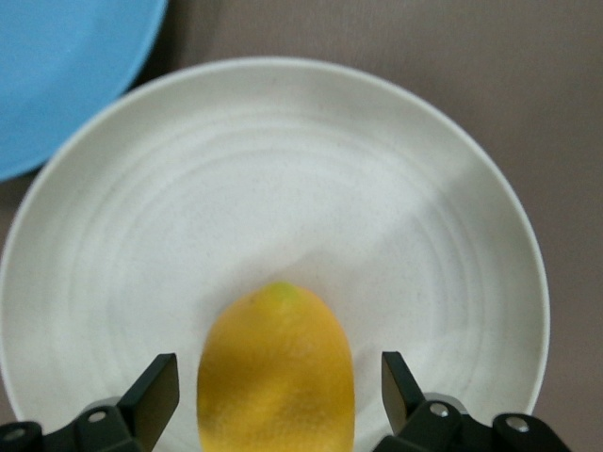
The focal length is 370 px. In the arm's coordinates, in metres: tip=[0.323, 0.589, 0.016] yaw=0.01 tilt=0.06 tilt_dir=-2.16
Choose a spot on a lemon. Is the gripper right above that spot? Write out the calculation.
Lemon: at (274, 371)
Going straight down, the gripper lands at: (279, 360)
Offset right in the picture ≈ 0.002 m
Offset up in the picture ≈ 0.015 m, ignoring height (the point only appears below the landing spot because of the viewpoint)
Picture right, in the arm's axes = (cos(yaw), sin(yaw)) = (cos(0.01), sin(0.01)) = (1.000, 0.010)
Picture up, in the arm's axes = (-sin(yaw), cos(yaw)) = (-0.010, 1.000)
Move = offset right × picture right + offset up × picture up = 0.002 × (1.000, 0.010) + 0.015 × (-0.010, 1.000) = (0.002, 0.015) m
Goal = tip + move = (0.323, 0.589) + (0.002, 0.015) = (0.325, 0.604) m
Length of the move = √(0.002² + 0.015²) = 0.015 m
Lined up (within 0.02 m)? 0.015 < 0.02, so yes
